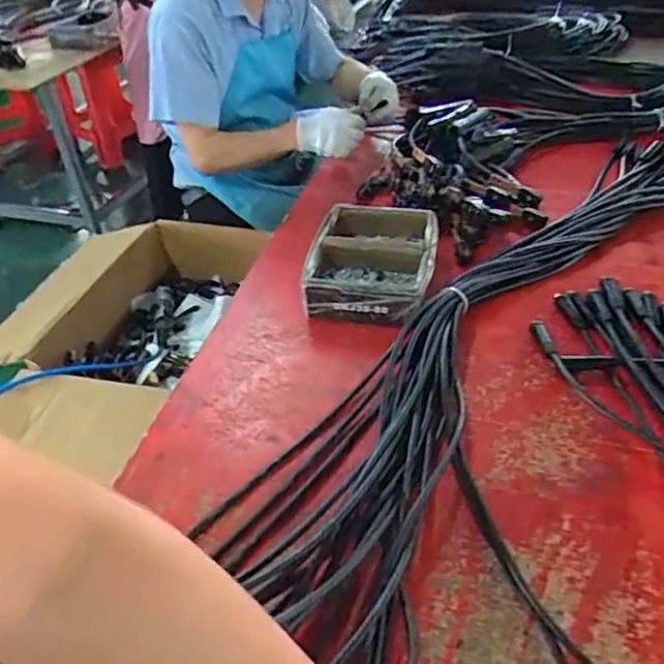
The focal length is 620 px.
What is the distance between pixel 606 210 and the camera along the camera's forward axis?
107.3 centimetres

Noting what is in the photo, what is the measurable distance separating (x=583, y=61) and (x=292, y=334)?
122.4 centimetres

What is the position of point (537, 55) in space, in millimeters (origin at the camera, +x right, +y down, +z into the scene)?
(519, -700, 1569)

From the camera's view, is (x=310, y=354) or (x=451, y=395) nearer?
(x=451, y=395)

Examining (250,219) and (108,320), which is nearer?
(108,320)

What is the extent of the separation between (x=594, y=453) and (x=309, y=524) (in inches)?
13.61

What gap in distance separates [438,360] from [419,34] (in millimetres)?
1323

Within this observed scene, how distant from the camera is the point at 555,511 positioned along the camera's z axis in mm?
670

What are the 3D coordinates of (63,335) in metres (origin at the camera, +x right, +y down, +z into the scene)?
(-0.536, 0.007, 1.239)

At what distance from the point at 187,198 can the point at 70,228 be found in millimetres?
1440

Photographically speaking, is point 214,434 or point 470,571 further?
point 214,434

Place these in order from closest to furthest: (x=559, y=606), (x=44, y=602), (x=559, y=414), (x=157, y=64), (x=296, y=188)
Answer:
(x=44, y=602) → (x=559, y=606) → (x=559, y=414) → (x=157, y=64) → (x=296, y=188)

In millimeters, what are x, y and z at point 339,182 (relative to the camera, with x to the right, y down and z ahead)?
(16, -301, 1248)

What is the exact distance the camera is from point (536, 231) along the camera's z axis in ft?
3.493

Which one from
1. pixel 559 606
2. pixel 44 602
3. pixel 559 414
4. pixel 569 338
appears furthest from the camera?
pixel 569 338

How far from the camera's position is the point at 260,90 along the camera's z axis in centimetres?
132.4

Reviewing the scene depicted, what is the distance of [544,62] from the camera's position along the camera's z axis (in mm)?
1592

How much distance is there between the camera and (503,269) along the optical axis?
0.980 metres

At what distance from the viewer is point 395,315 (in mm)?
905

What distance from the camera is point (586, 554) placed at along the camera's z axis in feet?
2.066

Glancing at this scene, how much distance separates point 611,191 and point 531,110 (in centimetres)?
42.7

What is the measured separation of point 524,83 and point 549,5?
23.62 inches

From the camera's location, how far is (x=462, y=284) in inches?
36.54
